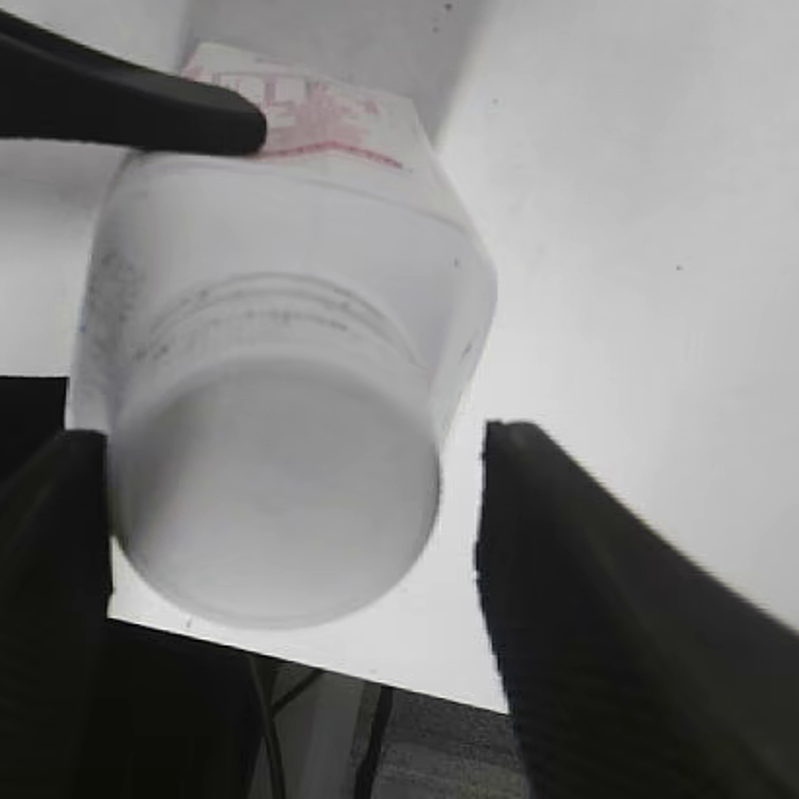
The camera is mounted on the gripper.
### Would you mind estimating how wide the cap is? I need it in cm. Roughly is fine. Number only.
4

